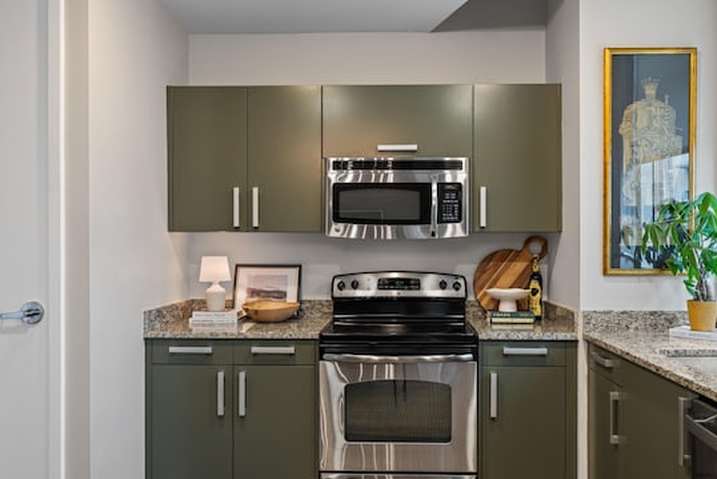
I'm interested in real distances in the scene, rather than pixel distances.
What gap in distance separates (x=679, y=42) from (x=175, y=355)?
2.77 meters

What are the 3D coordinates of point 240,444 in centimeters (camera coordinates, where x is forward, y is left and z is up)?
(282, 56, -98)

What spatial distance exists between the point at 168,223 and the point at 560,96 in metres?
2.15

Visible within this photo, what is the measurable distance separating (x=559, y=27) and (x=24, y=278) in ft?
9.04

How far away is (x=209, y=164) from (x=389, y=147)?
96 centimetres

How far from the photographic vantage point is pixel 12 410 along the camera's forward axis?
2.31 meters

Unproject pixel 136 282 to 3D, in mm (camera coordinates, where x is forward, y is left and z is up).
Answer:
(2750, 1013, -196)

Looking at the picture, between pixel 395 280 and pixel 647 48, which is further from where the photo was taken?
pixel 395 280

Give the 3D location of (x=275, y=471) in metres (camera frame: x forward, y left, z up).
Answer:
(2.81, 0.39, -1.10)

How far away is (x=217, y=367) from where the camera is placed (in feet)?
9.31

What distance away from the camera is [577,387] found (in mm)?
2691

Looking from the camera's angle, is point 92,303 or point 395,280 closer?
point 92,303

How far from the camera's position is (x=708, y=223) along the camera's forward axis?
90.2 inches

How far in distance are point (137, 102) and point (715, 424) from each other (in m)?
2.61

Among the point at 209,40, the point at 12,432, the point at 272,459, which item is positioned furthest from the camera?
the point at 209,40

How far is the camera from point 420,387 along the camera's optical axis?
2731 millimetres

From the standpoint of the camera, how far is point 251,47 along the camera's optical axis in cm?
348

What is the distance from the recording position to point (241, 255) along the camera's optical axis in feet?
11.5

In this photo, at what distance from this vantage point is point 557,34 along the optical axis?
3110 millimetres

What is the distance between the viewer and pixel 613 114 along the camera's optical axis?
106 inches

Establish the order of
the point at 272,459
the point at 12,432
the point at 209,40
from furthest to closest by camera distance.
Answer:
1. the point at 209,40
2. the point at 272,459
3. the point at 12,432

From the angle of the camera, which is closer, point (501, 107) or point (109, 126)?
point (109, 126)

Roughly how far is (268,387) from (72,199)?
1189 millimetres
